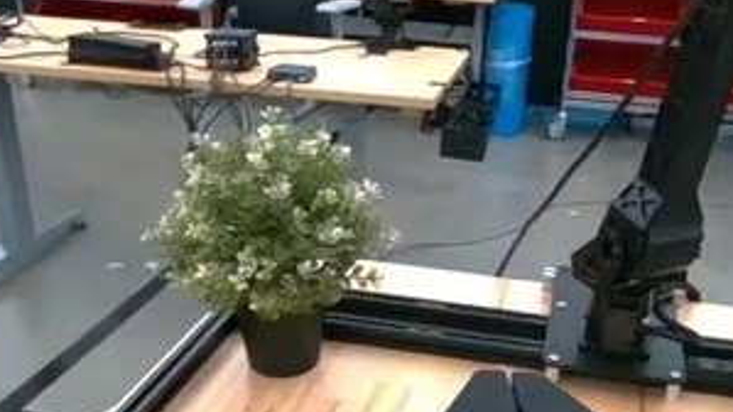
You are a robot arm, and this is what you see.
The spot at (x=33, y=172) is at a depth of 148.1 inches.
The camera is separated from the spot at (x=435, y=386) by 27.1 inches.
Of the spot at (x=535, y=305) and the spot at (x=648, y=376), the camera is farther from the spot at (x=535, y=305).
